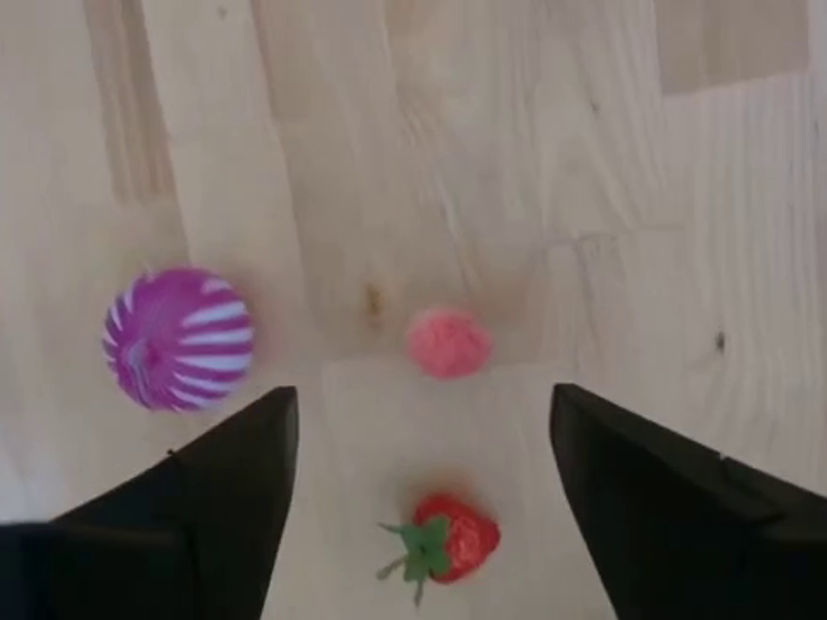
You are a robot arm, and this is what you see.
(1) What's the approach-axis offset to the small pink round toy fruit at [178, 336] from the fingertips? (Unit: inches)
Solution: Approx. 3.1 inches.
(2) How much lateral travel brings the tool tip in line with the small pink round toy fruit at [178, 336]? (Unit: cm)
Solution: Should be 7.6 centimeters left.
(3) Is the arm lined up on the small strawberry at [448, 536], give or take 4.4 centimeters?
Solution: Nope.
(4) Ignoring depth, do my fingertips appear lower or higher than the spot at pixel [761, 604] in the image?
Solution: The fingertips are higher in the image.
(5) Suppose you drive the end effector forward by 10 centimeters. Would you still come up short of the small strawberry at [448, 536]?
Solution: Nope.
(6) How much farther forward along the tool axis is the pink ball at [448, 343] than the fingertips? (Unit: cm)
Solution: Around 8.8 centimeters forward.
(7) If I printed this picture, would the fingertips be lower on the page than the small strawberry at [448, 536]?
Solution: Nope.
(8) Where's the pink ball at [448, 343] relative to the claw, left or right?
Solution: Going by the photo, right.
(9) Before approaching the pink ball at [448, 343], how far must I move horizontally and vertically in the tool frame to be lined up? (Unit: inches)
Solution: You'd move 0.7 inches right and 1.0 inches down.
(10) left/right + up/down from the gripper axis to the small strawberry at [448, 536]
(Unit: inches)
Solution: Move 0.8 inches right and 3.7 inches down.
